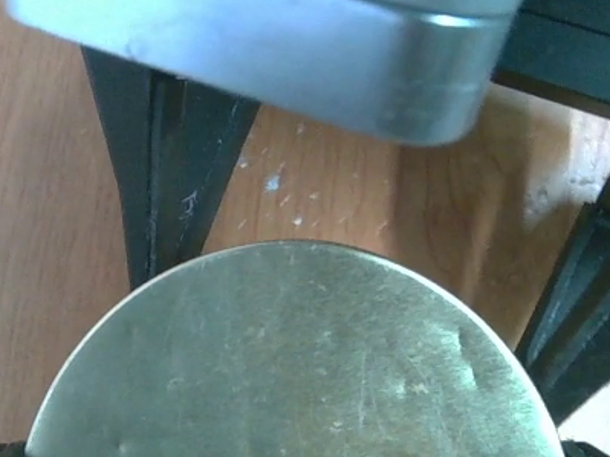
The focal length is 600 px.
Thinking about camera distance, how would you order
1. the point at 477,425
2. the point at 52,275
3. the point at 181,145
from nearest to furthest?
the point at 477,425 < the point at 181,145 < the point at 52,275

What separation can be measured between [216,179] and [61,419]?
8.0cm

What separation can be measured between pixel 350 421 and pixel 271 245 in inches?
1.15

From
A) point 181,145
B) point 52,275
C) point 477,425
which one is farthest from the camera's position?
point 52,275

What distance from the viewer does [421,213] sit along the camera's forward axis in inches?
6.41

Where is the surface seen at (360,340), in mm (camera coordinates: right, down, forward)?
(8, 17, 90)

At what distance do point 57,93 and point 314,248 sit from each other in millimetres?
115

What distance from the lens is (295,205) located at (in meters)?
0.164

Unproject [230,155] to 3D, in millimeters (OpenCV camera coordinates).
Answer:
(-20, -19, 157)

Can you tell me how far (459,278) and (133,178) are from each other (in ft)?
0.285

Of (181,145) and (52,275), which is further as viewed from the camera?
(52,275)

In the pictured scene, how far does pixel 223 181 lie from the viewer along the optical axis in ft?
0.518

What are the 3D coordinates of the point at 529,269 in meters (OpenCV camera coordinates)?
(0.059, 0.011, 0.159)

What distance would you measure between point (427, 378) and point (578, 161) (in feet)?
0.341

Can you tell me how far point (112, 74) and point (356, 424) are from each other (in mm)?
78

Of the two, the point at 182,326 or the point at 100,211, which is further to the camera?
the point at 100,211

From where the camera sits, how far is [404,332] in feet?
0.294

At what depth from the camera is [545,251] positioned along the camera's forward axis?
160mm

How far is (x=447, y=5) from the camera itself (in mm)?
41

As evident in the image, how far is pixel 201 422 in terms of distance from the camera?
8.7 centimetres

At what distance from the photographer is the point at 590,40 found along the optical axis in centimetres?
9.1

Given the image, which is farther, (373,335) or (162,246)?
(162,246)

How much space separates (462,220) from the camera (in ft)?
0.532
